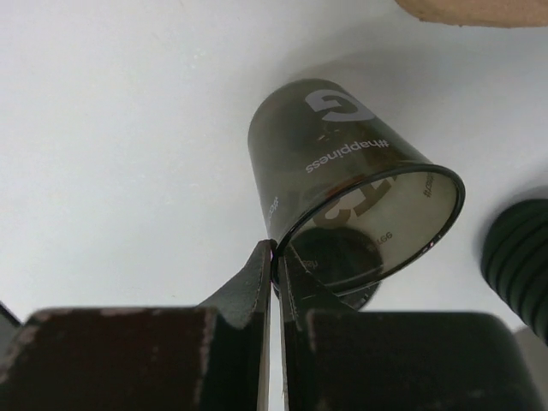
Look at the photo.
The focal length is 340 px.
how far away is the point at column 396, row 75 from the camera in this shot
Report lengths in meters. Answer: 0.200 meters from the camera.
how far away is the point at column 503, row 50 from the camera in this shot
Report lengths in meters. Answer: 0.195 meters from the camera.
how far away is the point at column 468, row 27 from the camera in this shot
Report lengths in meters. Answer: 0.189 meters from the camera.
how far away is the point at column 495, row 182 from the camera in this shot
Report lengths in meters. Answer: 0.238 meters from the camera.
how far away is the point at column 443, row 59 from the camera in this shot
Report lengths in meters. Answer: 0.196 meters from the camera.
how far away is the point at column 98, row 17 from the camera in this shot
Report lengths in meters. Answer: 0.179 meters from the camera.
